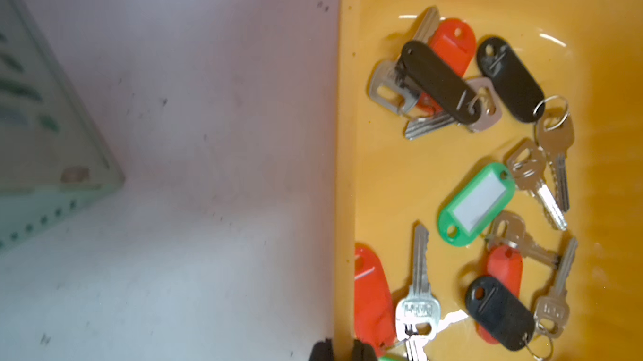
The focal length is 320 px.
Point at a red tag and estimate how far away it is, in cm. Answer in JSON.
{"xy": [373, 304], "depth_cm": 15.9}
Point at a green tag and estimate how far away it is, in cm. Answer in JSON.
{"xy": [467, 216], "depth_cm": 16.6}
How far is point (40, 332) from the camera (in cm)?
14.5
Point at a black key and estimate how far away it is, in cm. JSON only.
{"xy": [518, 90], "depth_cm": 16.7}
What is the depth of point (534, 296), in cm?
17.6
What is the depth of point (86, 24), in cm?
14.4
